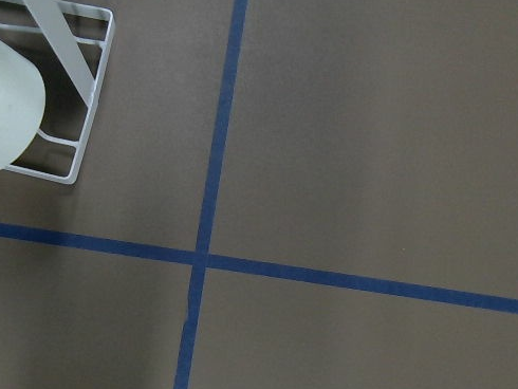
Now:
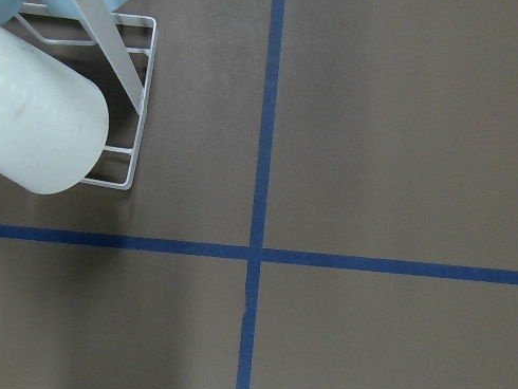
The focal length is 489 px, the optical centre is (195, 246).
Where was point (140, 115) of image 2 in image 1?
[88, 108]
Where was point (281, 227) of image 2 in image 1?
[229, 233]
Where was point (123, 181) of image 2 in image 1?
[66, 174]
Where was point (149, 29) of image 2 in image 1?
[106, 22]
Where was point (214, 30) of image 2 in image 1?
[172, 28]
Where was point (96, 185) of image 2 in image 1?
[38, 177]
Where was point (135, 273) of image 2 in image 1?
[73, 272]
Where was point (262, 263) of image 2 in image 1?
[207, 270]
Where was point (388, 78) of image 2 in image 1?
[345, 90]
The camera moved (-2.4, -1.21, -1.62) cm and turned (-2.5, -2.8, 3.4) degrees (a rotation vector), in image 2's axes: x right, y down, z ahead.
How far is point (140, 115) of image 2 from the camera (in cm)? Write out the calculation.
Same point in image 1: (88, 108)
Lens distortion: small
Without the rotation = (88, 108) rotated by (2.5, 2.8, -3.4) degrees = (103, 92)
Disparity in x = 103 − 140 = -37 px
Pixels from centre = 103 − 195 = -92 px
Depth = (focal length × move right − pixels from centre × move ahead) ÷ disparity = (489 × (-2.4) − (-92) × (-1.62)) ÷ (-37) = (-1173.6 − 149.04) ÷ (-37) = -1322.64 ÷ (-37) = 35.7 cm
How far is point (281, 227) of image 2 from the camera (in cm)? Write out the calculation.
Same point in image 1: (229, 233)
Lens distortion: small
Without the rotation = (229, 233) rotated by (2.5, 2.8, -3.4) degrees = (252, 209)
Disparity in x = 252 − 281 = -29 px
Pixels from centre = 252 − 195 = 57 px
Depth = (focal length × move right − pixels from centre × move ahead) ÷ disparity = (489 × (-2.4) − 57 × (-1.62)) ÷ (-29) = (-1173.6 − (-92.34)) ÷ (-29) = -1081.26 ÷ (-29) = 37.3 cm
